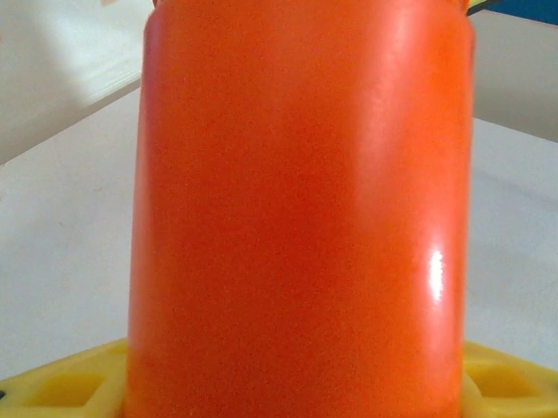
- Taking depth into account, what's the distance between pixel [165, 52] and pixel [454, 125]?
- ~4.6 centimetres
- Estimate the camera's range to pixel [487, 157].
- ~49.9 centimetres
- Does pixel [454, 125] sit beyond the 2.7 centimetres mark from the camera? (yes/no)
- Yes
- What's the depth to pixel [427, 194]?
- ~5.7 centimetres
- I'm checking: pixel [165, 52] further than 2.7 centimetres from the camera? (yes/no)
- Yes
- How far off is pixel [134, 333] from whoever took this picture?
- ~6.4 centimetres
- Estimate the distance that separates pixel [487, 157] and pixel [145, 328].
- ~53.1 centimetres
